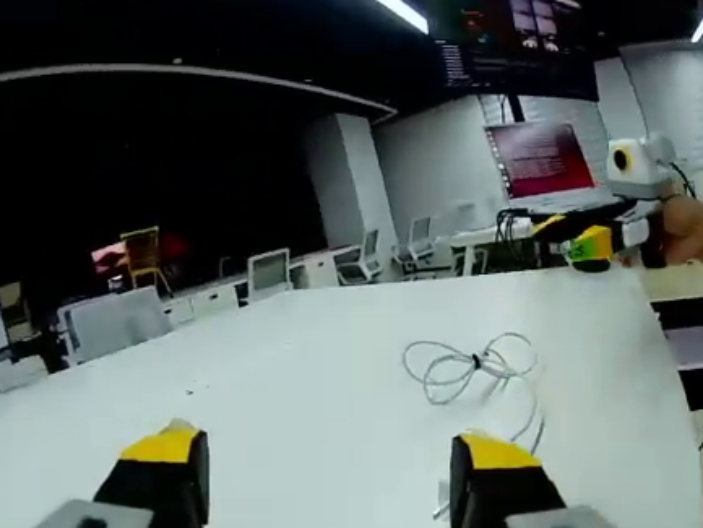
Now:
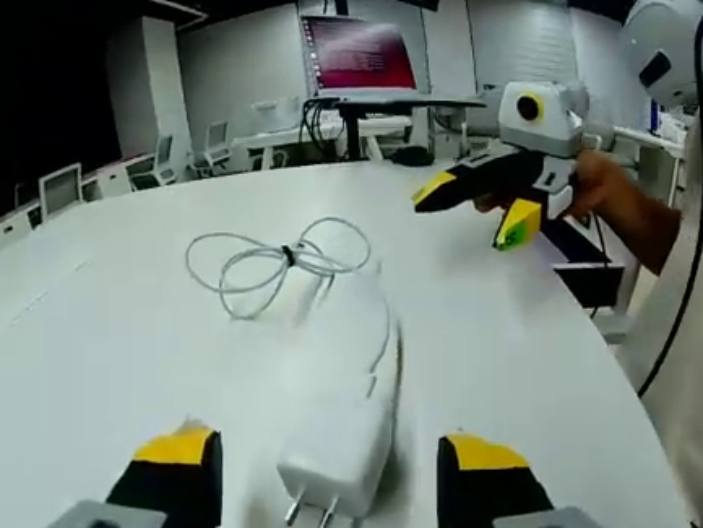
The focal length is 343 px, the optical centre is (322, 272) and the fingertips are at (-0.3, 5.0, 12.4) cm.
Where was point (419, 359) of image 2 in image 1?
[555, 440]
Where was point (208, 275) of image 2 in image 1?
[417, 371]
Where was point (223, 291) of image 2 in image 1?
[426, 383]
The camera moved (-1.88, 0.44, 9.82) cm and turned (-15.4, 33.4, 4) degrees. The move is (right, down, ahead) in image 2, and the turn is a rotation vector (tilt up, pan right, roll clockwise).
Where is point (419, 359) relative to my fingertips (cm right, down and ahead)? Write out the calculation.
Match in image 1: (555, 440)
Lens distortion: too large to triangulate
Depth by eye ~ 19.1 cm
Right of the camera ~ 5.7 cm
Down from the camera ~ 5.1 cm
Offset = (right, down, depth) - fingertips = (5.7, 5.1, 19.1) - (-0.3, 5.0, 12.4) = (6.0, 0.1, 6.7) cm
Between the fingers? no
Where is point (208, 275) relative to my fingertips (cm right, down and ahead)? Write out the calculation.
Match in image 1: (417, 371)
Lens distortion: small
With the camera's turn undone = (417, 371) rotated by (15.4, -33.4, -4) degrees = (214, 275)
Parallax in x = 214 - 208 = 6 px, too small to triangulate
Depth by eye ~ 32.5 cm
Right of the camera ~ -11.3 cm
Down from the camera ~ 0.3 cm
Offset = (right, down, depth) - fingertips = (-11.3, 0.3, 32.5) - (-0.3, 5.0, 12.4) = (-11.0, -4.7, 20.1) cm
Between the fingers? no
